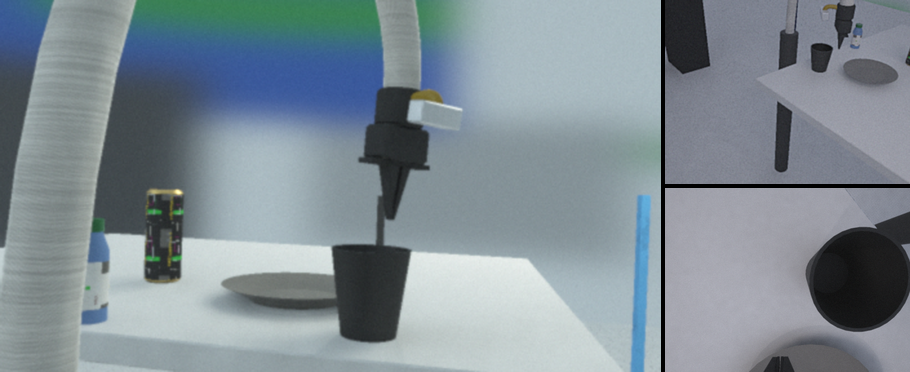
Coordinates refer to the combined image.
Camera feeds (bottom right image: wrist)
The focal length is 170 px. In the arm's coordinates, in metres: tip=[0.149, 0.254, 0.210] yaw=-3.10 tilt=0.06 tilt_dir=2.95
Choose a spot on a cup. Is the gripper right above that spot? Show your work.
Cup: at (859, 279)
Spot straight below the gripper: (778, 309)
Offset right in the image ≈ 0.093 m
Offset up in the image ≈ 0.039 m
Image right, in the arm's axes = (cos(yaw), sin(yaw)) = (cos(-3.10), sin(-3.10)) = (-0.999, -0.042)
Image up, in the arm's axes = (-sin(yaw), cos(yaw)) = (0.042, -0.999)
Move = offset right · image right + offset up · image up = 0.093 · (-0.999, -0.042) + 0.039 · (0.042, -0.999) = (-0.091, -0.043) m
Goal = tip + move = (0.149, 0.254) + (-0.091, -0.043) = (0.058, 0.211) m
Length of the move = √((-0.091)² + (-0.043)²) = 0.101 m
Lined up (within 0.02 m)? 0.101 ≥ 0.02, so no
